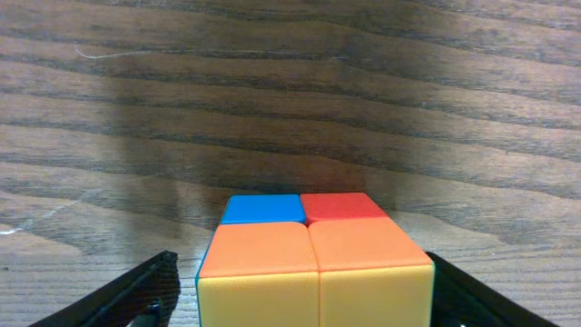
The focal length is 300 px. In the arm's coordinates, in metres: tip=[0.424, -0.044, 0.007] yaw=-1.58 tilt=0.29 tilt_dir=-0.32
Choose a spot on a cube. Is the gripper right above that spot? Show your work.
Cube: at (376, 268)
Where the gripper would land: (286, 244)
Error right in the image ≈ 0.014 m
Error up in the image ≈ 0.019 m, ignoring height (the point only appears below the landing spot because of the viewpoint)
Image right, in the arm's axes = (cos(yaw), sin(yaw)) = (cos(-1.58), sin(-1.58)) = (-0.009, -1.000)
Image up, in the arm's axes = (-sin(yaw), cos(yaw)) = (1.000, -0.009)
Move = error right × image right + error up × image up = 0.014 × (-0.009, -1.000) + 0.019 × (1.000, -0.009) = (0.019, -0.014) m
Goal = tip + move = (0.424, -0.044) + (0.019, -0.014) = (0.443, -0.058) m
Distance to move = √(0.019² + (-0.014)²) = 0.024 m
Lined up (within 0.02 m)? 0.024 ≥ 0.02, so no
